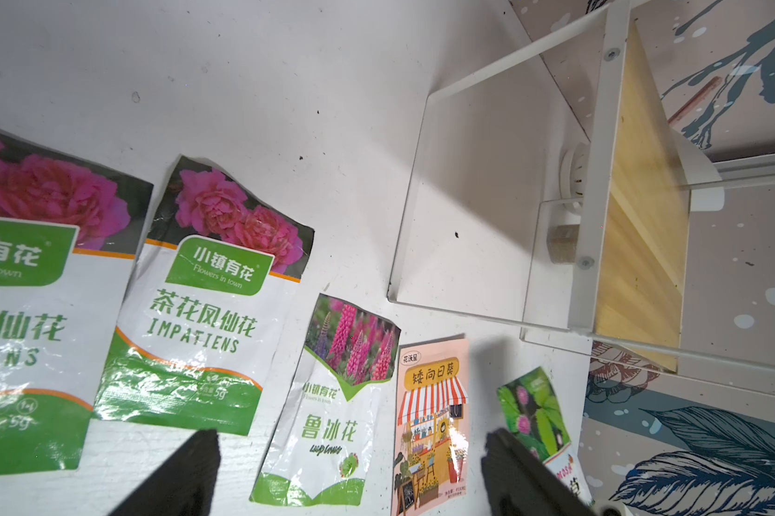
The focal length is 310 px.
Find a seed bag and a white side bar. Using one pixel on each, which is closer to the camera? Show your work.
Seed bag: pixel (26, 221), depth ~ 15.0 cm
White side bar: pixel (585, 283), depth ~ 17.2 cm
Depths: 15.0 < 17.2
Answer: seed bag
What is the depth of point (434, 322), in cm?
34.4
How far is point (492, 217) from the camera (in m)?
0.41
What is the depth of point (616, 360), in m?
0.68
